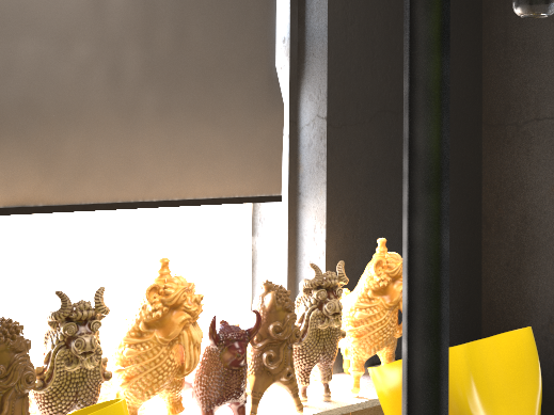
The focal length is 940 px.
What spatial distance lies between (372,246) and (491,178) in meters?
0.87

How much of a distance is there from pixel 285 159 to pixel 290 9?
0.71 meters

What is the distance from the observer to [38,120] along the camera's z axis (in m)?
3.66

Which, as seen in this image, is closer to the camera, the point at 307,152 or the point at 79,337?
the point at 79,337

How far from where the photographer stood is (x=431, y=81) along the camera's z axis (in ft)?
0.76

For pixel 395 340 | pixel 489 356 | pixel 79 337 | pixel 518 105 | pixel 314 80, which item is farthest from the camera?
pixel 518 105

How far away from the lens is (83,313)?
10.3 ft

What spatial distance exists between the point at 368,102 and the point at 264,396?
4.69 feet

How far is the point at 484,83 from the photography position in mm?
4965

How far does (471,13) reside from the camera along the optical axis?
4891 millimetres

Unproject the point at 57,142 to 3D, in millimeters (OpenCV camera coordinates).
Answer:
(-859, -257, 3728)

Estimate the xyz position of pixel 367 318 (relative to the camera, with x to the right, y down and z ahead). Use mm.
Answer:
(374, 451, 3941)

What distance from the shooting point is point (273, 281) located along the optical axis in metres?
4.58

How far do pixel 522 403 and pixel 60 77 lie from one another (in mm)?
2147

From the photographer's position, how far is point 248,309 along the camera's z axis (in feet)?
15.5

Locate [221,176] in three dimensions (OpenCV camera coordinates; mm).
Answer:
(-246, -140, 4233)

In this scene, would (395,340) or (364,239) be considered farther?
(364,239)

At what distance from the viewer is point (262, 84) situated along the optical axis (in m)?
4.33

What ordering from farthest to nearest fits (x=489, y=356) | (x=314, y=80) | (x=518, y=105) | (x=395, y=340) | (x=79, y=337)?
1. (x=518, y=105)
2. (x=314, y=80)
3. (x=395, y=340)
4. (x=489, y=356)
5. (x=79, y=337)

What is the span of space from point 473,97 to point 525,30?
0.45m

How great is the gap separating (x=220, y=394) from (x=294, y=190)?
1278 mm

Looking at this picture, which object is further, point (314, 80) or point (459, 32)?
point (459, 32)

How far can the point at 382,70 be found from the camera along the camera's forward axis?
14.8ft
